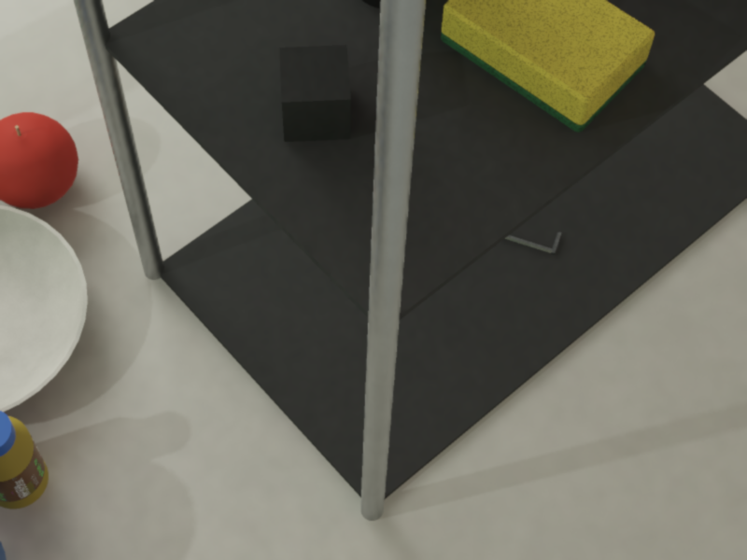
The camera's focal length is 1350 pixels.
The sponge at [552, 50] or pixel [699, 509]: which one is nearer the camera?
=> sponge at [552, 50]
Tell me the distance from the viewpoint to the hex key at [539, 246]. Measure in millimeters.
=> 1042
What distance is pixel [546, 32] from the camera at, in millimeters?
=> 758
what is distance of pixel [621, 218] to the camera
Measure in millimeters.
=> 1060
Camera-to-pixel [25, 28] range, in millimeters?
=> 1145
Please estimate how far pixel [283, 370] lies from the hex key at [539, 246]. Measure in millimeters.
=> 221
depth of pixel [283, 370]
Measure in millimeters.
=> 990
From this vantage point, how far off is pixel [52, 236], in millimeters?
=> 1007
